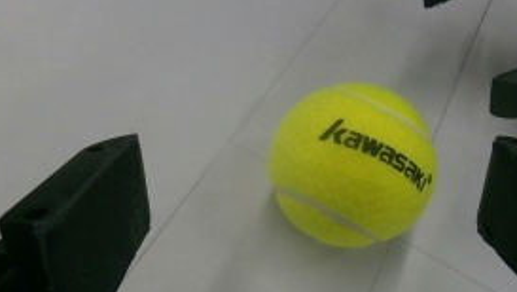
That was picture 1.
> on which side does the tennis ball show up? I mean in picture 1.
right
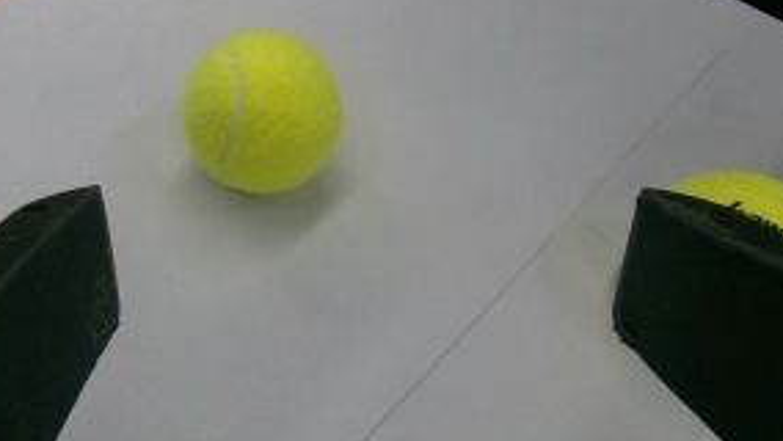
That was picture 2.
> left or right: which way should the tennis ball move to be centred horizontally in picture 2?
right
